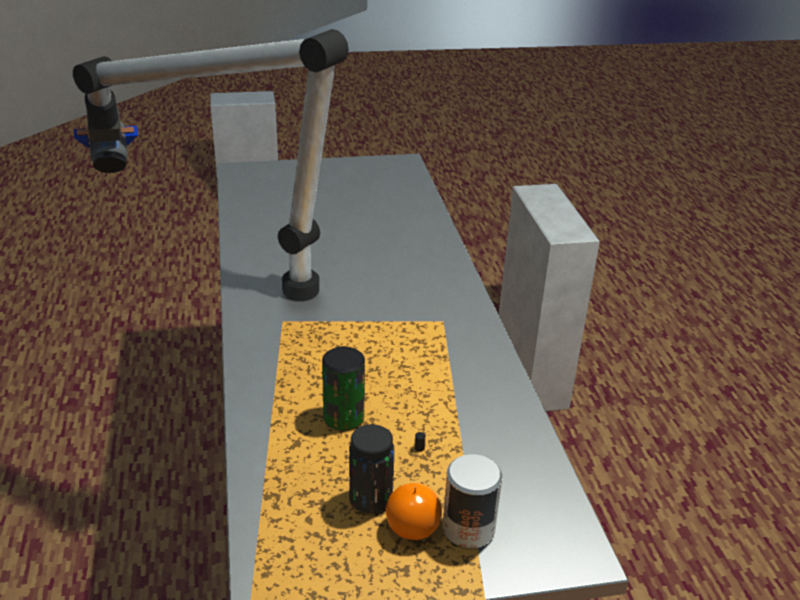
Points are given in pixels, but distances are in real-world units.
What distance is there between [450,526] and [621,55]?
5.027 metres

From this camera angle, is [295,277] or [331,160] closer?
[295,277]

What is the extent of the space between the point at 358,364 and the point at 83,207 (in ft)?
8.971

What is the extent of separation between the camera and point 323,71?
4.649ft

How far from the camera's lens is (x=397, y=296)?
1710 millimetres

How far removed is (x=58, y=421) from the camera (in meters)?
2.586

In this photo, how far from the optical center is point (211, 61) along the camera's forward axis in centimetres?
148.8

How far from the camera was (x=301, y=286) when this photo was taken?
5.471ft

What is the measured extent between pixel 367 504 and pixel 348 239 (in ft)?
2.588

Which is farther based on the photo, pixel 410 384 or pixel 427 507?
pixel 410 384

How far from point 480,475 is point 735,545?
4.632 feet

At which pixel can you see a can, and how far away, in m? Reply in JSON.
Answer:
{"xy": [471, 500], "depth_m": 1.139}

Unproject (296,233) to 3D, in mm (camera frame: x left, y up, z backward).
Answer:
(189, 122, -1605)

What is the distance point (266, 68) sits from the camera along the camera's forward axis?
1.459 m

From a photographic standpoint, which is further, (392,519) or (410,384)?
(410,384)

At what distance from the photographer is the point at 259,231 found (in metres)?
1.908

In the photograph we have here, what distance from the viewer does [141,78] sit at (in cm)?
156.6

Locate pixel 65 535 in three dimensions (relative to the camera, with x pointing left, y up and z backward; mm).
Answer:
(850, -598, -2231)
